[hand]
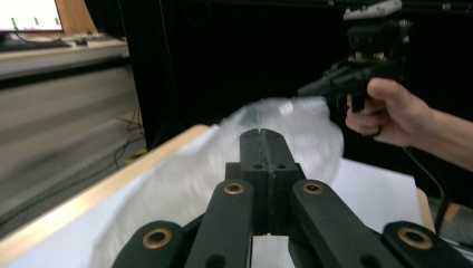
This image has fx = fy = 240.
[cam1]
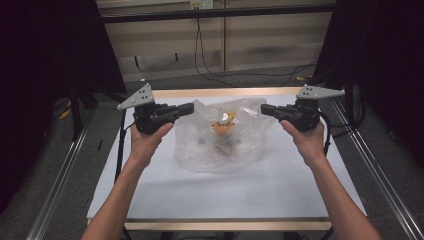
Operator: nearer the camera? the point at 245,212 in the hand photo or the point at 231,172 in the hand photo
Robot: point at 245,212 in the hand photo
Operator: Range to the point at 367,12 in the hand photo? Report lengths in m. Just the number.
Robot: 0.280
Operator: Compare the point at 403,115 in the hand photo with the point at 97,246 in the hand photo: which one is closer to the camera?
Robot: point at 403,115 in the hand photo
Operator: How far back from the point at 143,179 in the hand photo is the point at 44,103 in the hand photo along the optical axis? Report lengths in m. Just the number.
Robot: 0.824
